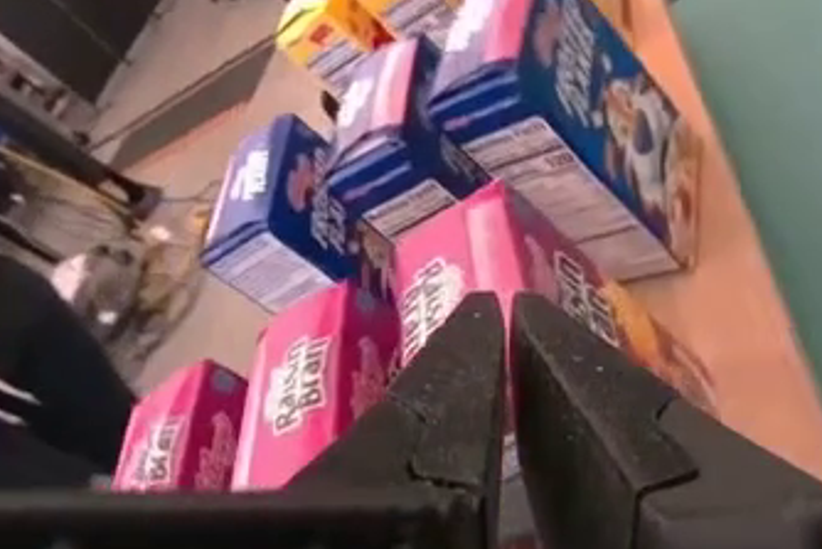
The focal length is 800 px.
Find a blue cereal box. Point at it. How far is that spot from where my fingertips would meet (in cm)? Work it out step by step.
Where the fingertips would meet: pixel (506, 328), depth ≈ 11.0 cm
Blue cereal box: pixel (554, 109), depth ≈ 26.7 cm
Ahead = object depth − fingertip depth = 26.7 − 11.0 = 15.7 cm
Right of the fingertips ≈ 3.1 cm
Down from the fingertips ≈ -4.5 cm
Straight-line distance = √(ahead² + right² + down²) = √(15.7² + 3.1² + (-4.5)²) = 16.6 cm
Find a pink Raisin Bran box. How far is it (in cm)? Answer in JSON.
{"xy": [183, 434], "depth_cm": 26.1}
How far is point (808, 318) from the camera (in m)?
0.319
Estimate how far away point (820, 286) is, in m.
0.323
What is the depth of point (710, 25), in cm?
46.3
